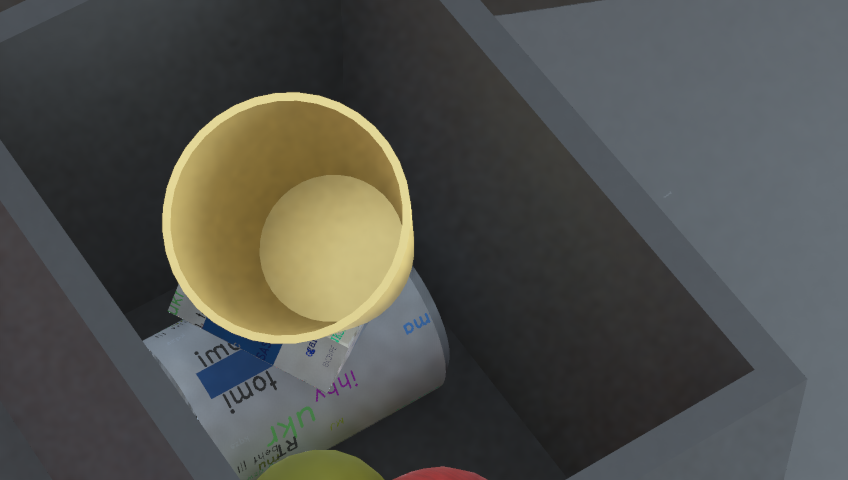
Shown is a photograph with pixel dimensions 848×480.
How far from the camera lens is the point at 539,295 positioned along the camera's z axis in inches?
42.72

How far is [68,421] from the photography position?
1062mm

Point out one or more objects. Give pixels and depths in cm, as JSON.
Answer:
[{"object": "cup", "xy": [289, 219], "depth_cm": 103.9}]

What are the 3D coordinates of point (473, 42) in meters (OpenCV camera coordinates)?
(0.019, -0.075, 1.020)

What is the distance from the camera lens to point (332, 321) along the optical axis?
103.1cm

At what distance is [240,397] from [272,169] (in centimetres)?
12.0

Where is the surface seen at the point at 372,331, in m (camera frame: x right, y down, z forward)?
(-0.021, 0.038, 1.112)

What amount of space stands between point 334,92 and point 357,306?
170 millimetres

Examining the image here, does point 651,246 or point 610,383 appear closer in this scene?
point 651,246

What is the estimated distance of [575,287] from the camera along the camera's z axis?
3.434 ft

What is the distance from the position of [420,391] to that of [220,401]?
0.312ft

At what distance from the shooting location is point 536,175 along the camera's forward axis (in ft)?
3.372

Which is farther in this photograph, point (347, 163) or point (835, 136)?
point (835, 136)

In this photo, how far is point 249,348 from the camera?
105.2 centimetres

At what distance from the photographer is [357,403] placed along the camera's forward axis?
43.97 inches

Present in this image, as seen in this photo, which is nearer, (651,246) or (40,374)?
(651,246)

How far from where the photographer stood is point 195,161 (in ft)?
3.171

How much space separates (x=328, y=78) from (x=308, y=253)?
0.485 ft
